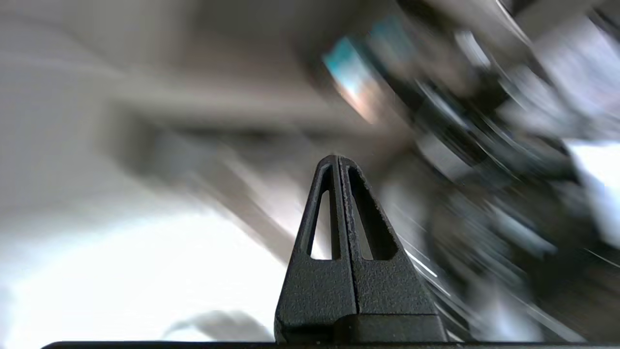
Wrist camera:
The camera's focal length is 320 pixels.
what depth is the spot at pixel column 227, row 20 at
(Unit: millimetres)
648mm

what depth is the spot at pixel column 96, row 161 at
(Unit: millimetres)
529mm

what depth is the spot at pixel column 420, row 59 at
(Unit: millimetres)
763mm

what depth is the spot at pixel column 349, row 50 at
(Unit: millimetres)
779mm

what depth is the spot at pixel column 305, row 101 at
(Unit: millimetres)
806mm

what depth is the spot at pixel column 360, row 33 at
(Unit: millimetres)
740mm

